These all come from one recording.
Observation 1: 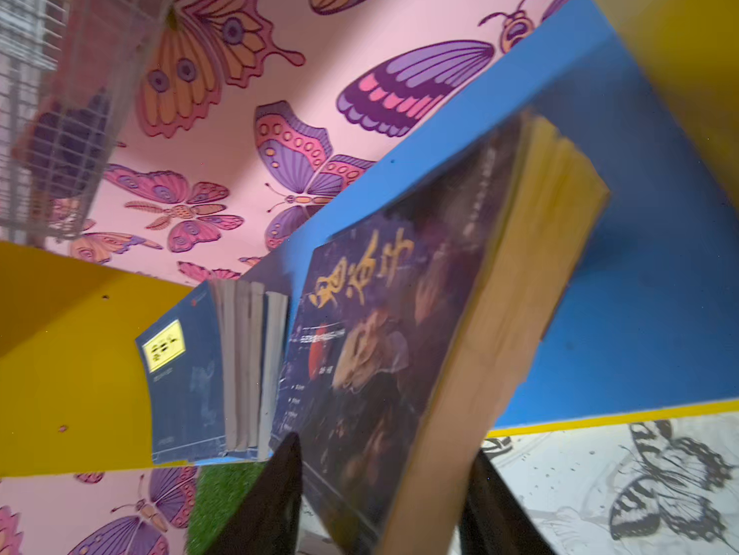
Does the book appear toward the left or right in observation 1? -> left
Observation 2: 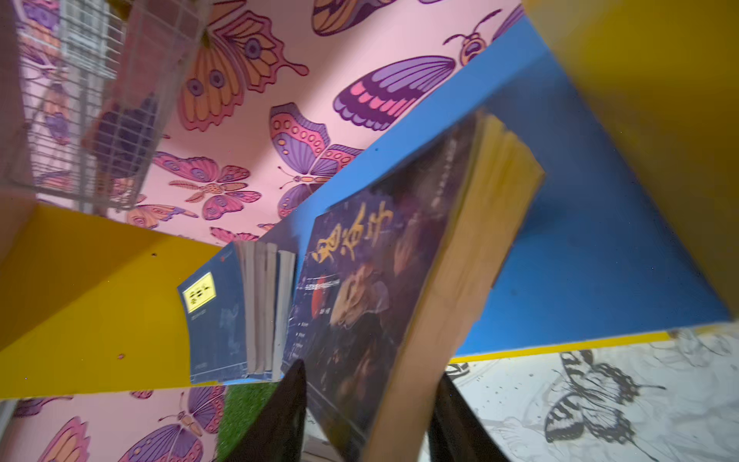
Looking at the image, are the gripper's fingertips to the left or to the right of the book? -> right
